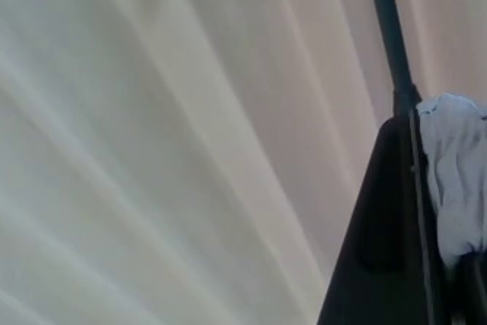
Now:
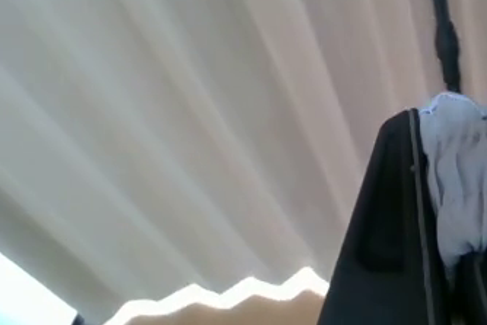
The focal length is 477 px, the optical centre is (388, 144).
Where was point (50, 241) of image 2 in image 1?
out of view
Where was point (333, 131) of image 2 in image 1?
[272, 205]
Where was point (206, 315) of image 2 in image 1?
out of view
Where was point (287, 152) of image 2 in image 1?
[218, 230]
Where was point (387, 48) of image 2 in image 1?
[331, 105]
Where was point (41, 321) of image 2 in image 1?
out of view
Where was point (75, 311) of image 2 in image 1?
out of view
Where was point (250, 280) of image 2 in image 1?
out of view
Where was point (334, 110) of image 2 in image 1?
[271, 181]
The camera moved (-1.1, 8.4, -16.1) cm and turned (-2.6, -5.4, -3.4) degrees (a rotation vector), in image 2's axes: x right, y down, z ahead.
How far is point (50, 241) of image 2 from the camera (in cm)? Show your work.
In image 1: out of view, so can't triangulate
Depth by eye ~ 128.7 cm
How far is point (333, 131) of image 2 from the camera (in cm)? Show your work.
In image 1: (272, 205)
Lens distortion: small
Corrected for the turn = (272, 205) rotated by (2.6, 5.4, 3.4) degrees = (316, 177)
Disparity in y = 177 - 131 = 46 px
Pixels from centre = 177 - 144 = 33 px
Depth = (focal length * move down - pixels from centre * move ahead) / disparity = (477 * 8.4 - 33 * (-16.1)) / 46 = (4006.8 - (-531.3)) / 46 = 4538.1 / 46 = 98.7 cm
